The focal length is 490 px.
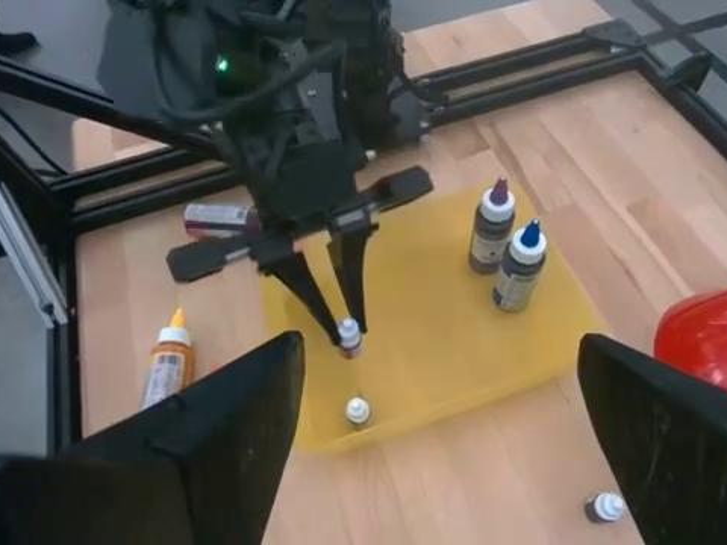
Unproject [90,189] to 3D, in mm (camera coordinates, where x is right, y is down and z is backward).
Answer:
(-308, -94, -580)

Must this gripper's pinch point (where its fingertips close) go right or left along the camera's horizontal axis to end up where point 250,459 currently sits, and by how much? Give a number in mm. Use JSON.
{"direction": "left", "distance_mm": 36}

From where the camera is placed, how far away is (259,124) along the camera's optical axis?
0.299m

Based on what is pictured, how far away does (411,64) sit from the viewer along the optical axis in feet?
2.165

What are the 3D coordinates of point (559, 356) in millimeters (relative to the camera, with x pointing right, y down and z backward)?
(177, 76, -430)

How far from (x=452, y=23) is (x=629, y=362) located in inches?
28.68

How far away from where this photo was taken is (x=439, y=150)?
1.886ft

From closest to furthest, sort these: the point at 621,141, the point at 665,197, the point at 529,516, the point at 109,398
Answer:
the point at 529,516, the point at 109,398, the point at 665,197, the point at 621,141

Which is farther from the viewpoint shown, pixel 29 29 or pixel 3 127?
pixel 29 29

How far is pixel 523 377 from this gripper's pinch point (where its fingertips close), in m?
0.345

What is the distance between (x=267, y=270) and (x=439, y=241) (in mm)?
232

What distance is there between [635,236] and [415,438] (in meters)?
0.305

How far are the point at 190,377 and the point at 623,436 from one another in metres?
0.417

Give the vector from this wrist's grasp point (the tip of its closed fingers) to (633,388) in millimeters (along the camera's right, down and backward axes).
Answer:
(28, 2, 25)

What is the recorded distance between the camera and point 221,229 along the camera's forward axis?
509mm

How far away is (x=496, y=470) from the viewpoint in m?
0.388

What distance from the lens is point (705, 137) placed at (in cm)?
54.4

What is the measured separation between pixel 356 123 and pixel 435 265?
19.3 centimetres

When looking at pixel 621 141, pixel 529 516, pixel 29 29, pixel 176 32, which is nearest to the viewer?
pixel 176 32

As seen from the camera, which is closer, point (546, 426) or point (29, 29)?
point (546, 426)

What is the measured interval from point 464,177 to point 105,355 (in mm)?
409

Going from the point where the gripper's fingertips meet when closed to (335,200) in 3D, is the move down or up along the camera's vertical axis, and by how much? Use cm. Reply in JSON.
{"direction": "up", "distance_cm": 6.2}

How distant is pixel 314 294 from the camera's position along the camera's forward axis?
34.1cm

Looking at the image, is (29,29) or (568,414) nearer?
(568,414)

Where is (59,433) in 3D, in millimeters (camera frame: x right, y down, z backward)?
(-262, 140, -446)

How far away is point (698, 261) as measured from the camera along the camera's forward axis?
464 mm

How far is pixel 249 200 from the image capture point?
0.562 metres
